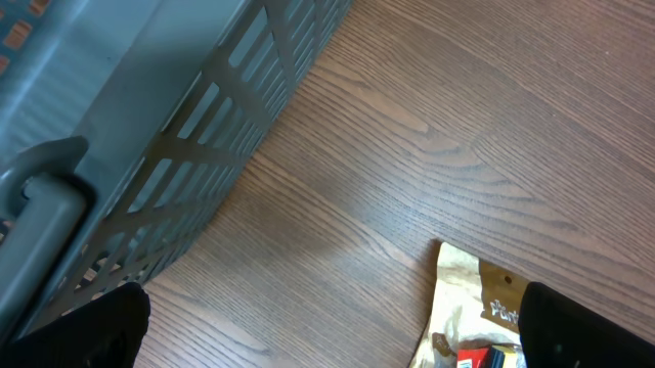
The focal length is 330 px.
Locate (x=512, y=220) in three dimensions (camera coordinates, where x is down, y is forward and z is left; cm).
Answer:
(3.6, 34.1, -18.8)

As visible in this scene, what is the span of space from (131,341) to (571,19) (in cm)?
45.5

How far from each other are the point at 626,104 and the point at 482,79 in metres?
0.153

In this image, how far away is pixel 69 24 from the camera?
1.075 feet

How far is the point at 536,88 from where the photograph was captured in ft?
1.127

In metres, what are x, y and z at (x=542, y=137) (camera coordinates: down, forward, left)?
(-0.050, 0.343, -0.221)

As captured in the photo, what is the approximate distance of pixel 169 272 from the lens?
0.342 meters

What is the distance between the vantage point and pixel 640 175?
34.1cm

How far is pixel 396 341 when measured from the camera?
1.113ft

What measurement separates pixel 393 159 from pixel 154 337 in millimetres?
309

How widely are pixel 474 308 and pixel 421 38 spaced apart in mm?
272

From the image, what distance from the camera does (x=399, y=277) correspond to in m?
0.340

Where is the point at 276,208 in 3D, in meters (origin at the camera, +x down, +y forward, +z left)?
(0.023, 0.342, 0.055)

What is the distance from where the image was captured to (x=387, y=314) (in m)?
0.340

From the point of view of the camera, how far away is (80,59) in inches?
13.09

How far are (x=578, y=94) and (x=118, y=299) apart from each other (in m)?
0.425

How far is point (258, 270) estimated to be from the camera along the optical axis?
1.120 feet

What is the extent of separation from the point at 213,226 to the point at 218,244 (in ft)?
0.065
